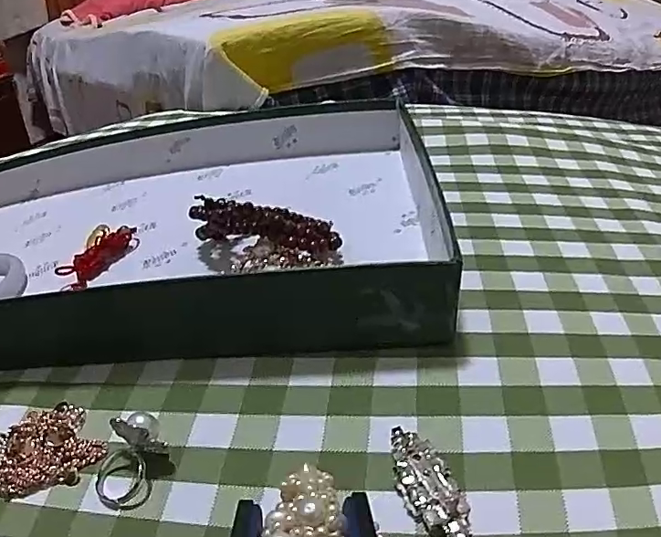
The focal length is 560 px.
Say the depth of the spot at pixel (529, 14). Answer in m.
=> approximately 0.870 m
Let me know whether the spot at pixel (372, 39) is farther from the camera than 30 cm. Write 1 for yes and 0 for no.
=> 1
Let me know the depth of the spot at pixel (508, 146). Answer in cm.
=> approximately 35.5 cm
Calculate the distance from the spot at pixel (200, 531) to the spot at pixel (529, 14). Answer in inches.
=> approximately 38.7 in
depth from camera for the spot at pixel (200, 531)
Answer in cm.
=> approximately 13.4 cm
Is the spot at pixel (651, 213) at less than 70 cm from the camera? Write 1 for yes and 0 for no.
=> 1
